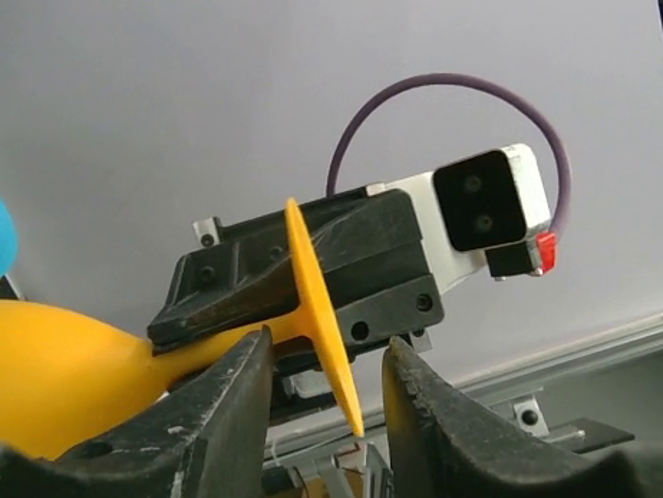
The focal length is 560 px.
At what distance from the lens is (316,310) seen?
159mm

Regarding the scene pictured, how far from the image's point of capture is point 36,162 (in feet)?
2.664

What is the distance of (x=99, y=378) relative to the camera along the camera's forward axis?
0.515 ft

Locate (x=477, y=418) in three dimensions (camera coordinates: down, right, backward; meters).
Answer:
(0.025, 0.022, -0.083)

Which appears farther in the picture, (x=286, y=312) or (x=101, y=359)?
(x=286, y=312)

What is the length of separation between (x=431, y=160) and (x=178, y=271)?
22.88 inches

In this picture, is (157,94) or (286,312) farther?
(157,94)

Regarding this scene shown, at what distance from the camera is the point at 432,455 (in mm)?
69

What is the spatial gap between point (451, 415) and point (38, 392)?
11.7 cm

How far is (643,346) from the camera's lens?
78.5cm

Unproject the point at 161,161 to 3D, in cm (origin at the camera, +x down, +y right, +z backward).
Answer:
(-12.3, -23.9, -79.2)

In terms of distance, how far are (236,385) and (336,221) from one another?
130mm

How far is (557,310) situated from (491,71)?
1.140ft

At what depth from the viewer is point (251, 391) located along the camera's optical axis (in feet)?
0.374

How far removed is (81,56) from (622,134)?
2.363ft

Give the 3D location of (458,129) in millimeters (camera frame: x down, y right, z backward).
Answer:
(-155, 165, -734)

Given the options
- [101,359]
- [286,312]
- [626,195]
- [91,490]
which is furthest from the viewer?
[626,195]

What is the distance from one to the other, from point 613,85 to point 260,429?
72.1cm

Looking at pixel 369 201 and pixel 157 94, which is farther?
pixel 157 94

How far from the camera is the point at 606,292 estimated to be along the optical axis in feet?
2.574

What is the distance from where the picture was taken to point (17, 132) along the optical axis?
0.801m

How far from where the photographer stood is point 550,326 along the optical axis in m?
0.809

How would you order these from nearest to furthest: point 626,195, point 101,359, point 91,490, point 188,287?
point 91,490, point 101,359, point 188,287, point 626,195
